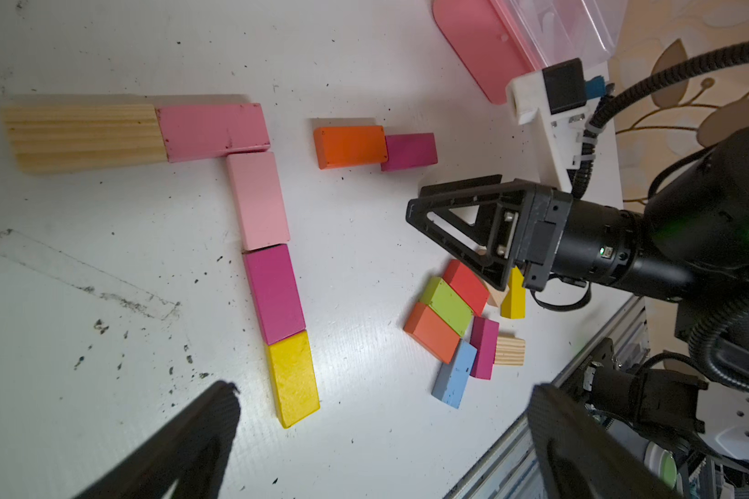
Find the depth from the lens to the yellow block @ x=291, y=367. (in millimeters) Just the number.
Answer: 218
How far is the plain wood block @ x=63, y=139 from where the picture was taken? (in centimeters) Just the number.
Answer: 15.5
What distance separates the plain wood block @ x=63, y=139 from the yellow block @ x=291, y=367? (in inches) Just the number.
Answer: 7.0
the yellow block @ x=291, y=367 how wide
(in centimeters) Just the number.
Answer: 2.9
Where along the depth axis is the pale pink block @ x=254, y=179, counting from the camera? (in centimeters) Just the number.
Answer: 20.6
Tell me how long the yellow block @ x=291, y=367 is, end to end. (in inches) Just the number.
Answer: 2.3
